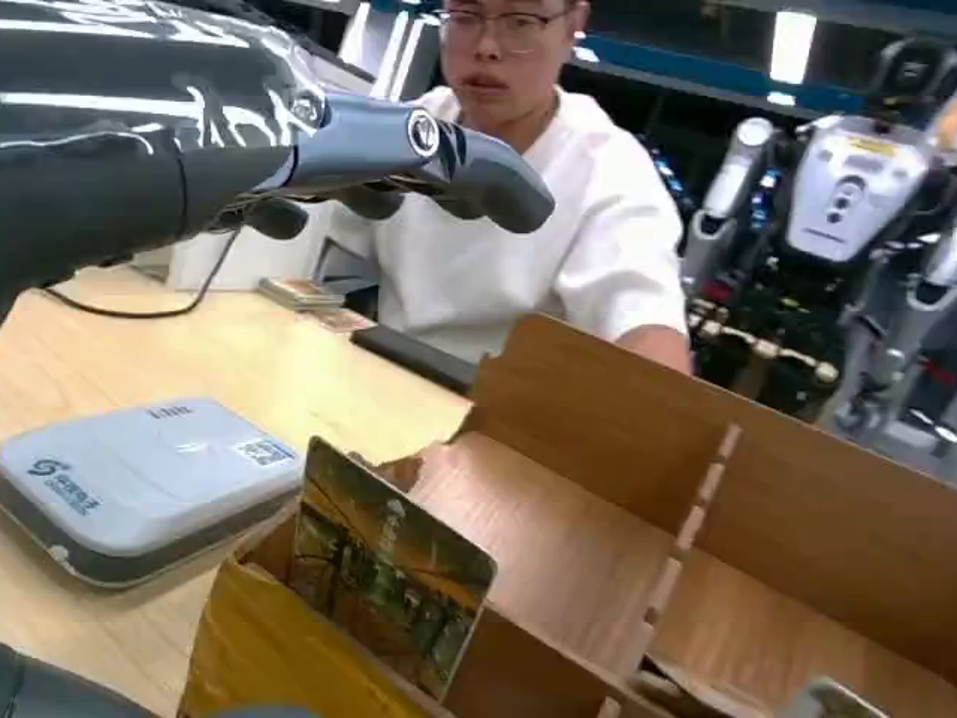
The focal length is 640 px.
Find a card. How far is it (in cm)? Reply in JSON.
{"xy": [389, 572], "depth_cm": 15.7}
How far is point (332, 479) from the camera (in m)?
0.16
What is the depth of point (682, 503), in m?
0.25
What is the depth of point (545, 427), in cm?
28.1
